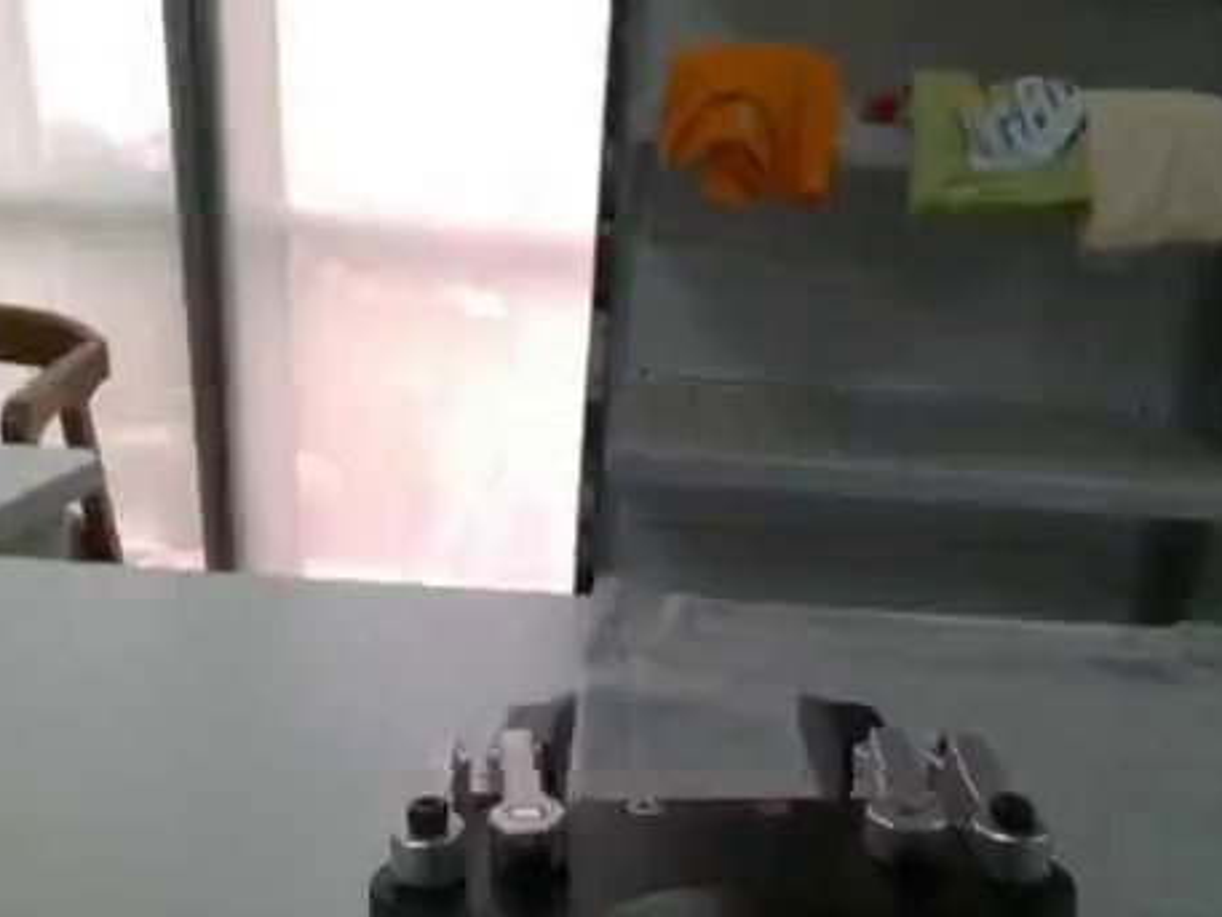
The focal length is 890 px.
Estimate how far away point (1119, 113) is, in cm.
91.8
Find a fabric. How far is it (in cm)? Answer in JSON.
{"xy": [961, 108], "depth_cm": 91.2}
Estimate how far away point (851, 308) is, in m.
1.324
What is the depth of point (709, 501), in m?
1.380
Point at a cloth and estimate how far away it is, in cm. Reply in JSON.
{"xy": [752, 94], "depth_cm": 88.4}
